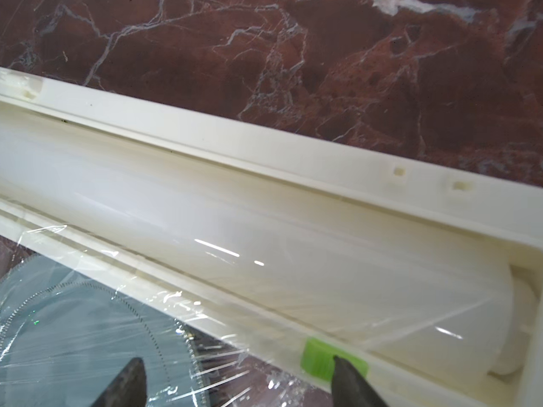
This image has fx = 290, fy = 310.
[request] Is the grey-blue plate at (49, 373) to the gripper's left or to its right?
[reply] left
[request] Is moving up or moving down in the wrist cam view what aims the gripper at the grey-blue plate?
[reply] down
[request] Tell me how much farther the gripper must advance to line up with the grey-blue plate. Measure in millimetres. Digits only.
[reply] 78
